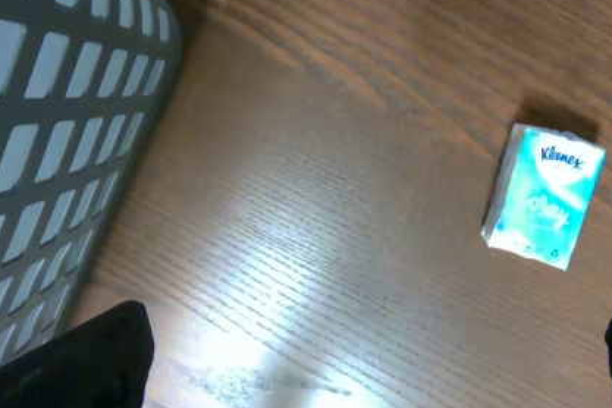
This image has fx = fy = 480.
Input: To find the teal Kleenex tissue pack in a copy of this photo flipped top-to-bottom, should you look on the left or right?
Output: Right.
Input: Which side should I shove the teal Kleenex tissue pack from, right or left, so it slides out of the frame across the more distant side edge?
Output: Right.
